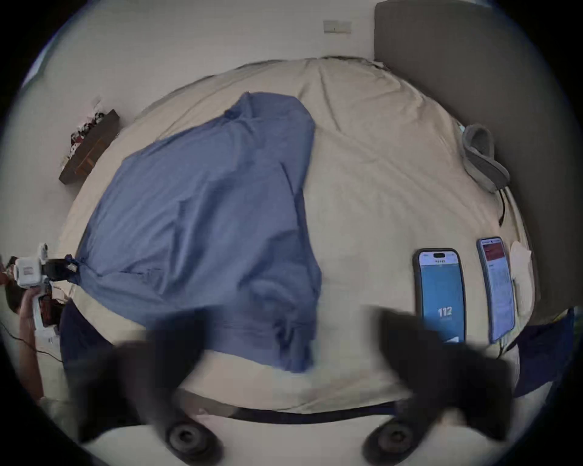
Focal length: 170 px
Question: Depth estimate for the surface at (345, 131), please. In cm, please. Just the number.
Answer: 27.7

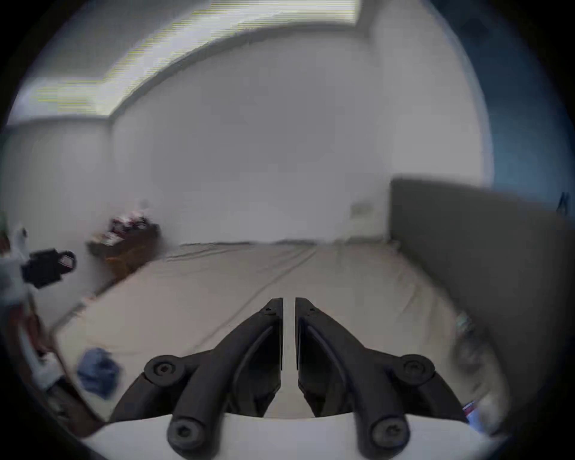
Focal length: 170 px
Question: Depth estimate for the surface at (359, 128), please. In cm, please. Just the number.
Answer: 106.9

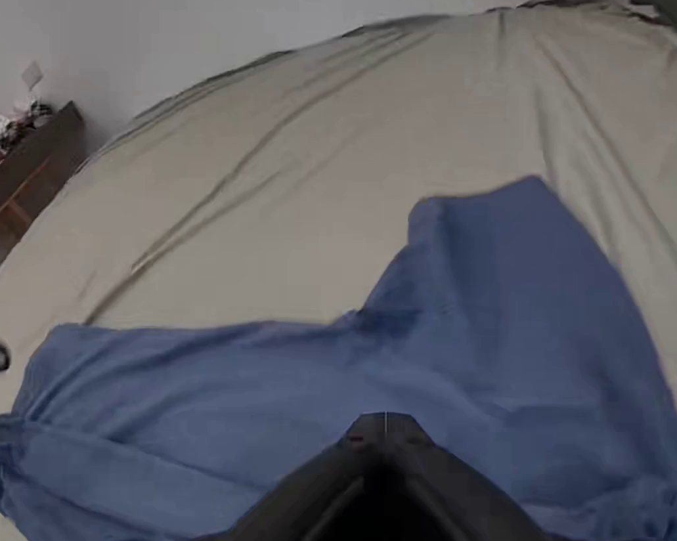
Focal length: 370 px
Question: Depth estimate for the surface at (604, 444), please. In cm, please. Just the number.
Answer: 15.9

